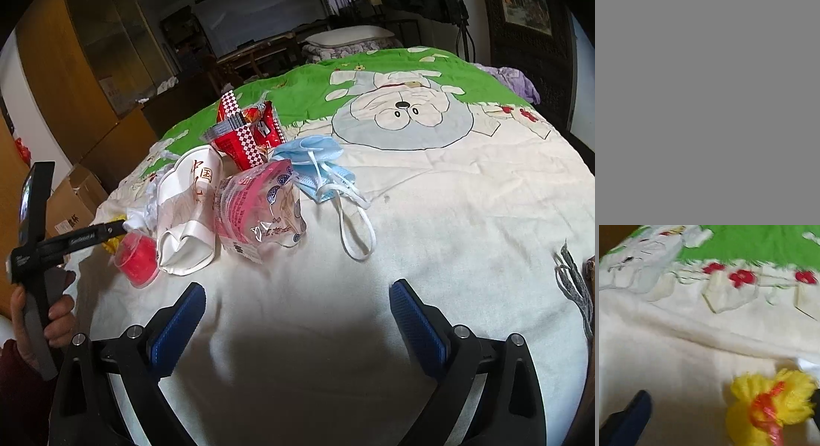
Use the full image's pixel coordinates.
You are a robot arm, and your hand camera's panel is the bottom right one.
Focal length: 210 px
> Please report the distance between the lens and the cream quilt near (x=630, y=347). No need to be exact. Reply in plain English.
Roughly 18 cm from the viewpoint.
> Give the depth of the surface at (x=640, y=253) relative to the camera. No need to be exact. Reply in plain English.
28 cm from the camera.
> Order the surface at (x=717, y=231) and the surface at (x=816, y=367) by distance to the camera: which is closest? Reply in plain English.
The surface at (x=816, y=367) is the nearer one.
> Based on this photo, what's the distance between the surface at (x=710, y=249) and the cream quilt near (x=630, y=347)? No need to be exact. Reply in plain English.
I'd say 16 cm.
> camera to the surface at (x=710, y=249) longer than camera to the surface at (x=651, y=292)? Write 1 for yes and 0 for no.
1
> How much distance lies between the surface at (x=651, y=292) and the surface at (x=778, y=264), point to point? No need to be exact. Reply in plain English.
Best guess: 14 cm.
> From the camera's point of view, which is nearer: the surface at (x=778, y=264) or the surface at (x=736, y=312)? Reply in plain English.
the surface at (x=736, y=312)
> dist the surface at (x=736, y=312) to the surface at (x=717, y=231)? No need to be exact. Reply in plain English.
Straight line: 17 cm.
